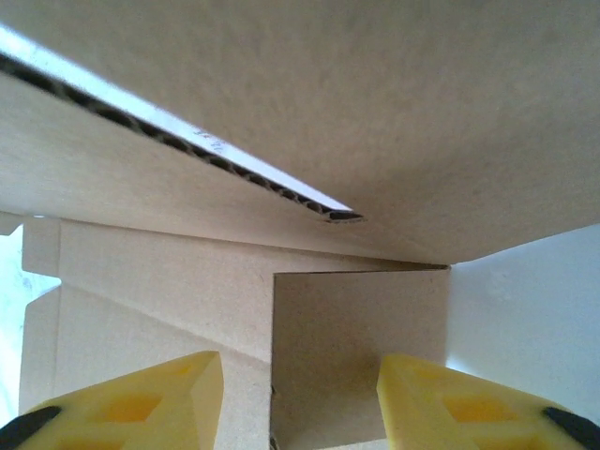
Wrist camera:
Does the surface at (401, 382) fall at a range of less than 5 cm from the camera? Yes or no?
No
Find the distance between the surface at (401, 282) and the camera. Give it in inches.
The surface at (401, 282) sits about 3.9 in away.
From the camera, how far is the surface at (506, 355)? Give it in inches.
Around 3.6 in.
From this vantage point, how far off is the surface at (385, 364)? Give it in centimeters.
Roughly 8.7 cm.
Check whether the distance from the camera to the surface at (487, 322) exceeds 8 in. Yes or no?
No
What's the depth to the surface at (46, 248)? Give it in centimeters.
It's 29.2 cm away.
